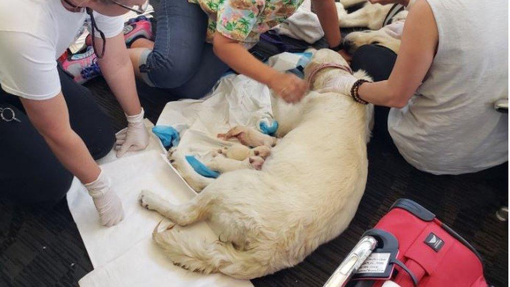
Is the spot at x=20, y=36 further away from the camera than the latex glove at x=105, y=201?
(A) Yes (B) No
B
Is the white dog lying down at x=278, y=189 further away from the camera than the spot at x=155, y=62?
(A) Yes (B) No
B
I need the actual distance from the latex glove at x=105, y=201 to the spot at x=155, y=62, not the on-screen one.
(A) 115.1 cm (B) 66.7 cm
B
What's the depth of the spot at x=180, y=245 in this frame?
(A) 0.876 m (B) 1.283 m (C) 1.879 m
C
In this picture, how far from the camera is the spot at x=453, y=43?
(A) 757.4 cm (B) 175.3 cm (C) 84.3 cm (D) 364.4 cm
B
